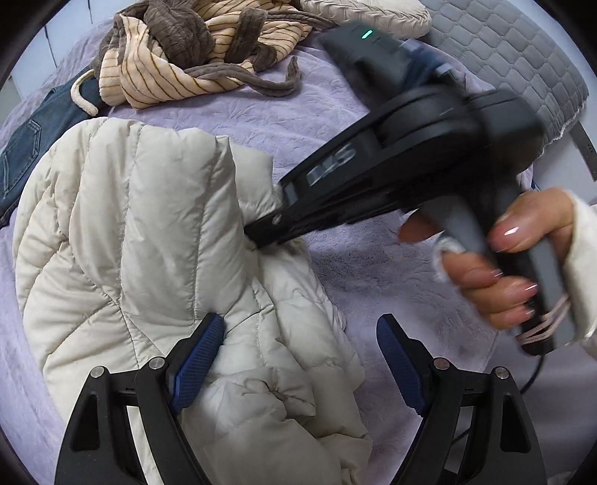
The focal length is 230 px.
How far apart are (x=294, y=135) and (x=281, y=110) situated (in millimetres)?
59

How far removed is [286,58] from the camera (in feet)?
1.096

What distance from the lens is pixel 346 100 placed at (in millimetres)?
312

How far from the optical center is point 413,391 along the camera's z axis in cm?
6.6

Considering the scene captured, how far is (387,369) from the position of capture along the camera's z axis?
0.189 metres

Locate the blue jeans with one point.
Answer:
[22,149]

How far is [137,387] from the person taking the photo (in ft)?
0.183

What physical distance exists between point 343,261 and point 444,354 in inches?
6.06

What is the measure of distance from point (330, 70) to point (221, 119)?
23.9 centimetres

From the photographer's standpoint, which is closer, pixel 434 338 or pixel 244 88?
pixel 434 338

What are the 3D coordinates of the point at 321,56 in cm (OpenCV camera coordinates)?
(4.6, -42.6, 36.0)

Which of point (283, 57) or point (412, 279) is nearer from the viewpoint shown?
point (412, 279)

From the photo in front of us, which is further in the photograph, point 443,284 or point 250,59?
point 250,59

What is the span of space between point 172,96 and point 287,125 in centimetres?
18.9

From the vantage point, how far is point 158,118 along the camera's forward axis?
9.99 inches

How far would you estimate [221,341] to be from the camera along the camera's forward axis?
0.111 metres

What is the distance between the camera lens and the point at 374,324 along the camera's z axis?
7.98 inches

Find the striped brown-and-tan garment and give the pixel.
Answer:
(186, 56)

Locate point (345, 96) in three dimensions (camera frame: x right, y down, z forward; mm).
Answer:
(76, -267, 316)
